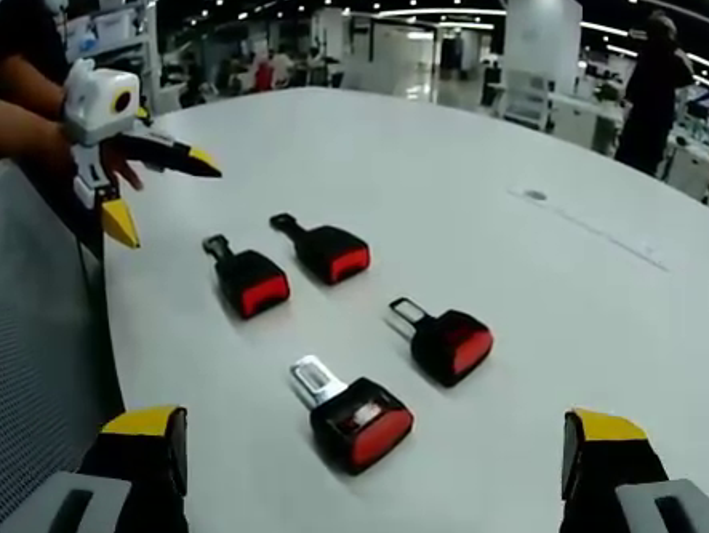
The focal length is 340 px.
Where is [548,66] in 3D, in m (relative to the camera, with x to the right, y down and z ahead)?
(2.757, -2.822, 3.634)

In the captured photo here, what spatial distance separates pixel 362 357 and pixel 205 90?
18.510 feet

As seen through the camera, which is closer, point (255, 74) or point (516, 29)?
point (516, 29)

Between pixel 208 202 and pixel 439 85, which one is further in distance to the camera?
pixel 439 85

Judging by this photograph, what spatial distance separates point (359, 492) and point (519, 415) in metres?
0.122

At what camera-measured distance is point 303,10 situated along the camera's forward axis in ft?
16.561

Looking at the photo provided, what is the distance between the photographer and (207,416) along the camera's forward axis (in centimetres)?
20.4

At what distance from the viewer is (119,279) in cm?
32.2

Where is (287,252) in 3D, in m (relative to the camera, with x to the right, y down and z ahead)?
(-0.074, -0.015, 0.368)

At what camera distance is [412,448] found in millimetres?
192

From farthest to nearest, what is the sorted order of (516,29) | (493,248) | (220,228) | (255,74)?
(255,74), (516,29), (220,228), (493,248)

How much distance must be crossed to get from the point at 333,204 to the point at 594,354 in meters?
0.371

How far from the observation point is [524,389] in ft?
0.727

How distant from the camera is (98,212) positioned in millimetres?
233

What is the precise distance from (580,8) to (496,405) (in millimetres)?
5841

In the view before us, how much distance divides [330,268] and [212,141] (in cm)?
65.1

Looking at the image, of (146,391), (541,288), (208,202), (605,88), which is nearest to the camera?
(146,391)

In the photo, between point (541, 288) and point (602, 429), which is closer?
point (602, 429)

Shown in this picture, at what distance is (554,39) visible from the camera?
3391mm

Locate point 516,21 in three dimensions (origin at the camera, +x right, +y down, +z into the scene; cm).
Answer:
(239.0, -360.5, 363.2)

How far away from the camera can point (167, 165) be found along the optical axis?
12.35 inches

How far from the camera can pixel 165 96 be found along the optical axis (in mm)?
2780

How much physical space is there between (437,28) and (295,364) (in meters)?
6.674
